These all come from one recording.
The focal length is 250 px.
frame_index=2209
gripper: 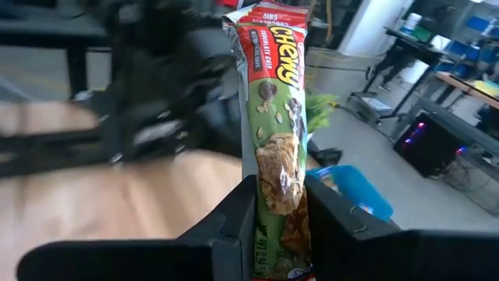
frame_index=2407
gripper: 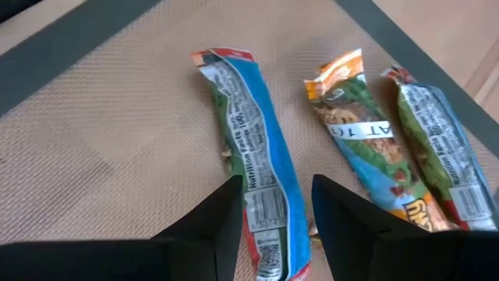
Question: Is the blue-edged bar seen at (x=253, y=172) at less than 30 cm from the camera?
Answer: Yes

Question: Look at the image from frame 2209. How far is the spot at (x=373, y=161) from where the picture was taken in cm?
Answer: About 236 cm

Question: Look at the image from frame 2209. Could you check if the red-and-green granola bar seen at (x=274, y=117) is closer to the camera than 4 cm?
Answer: No

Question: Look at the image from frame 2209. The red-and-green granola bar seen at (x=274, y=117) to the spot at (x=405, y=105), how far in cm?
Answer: About 347 cm

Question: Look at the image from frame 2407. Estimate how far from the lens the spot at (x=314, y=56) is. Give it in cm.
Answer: About 17 cm

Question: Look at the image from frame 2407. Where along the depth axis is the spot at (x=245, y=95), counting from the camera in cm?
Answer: About 12 cm

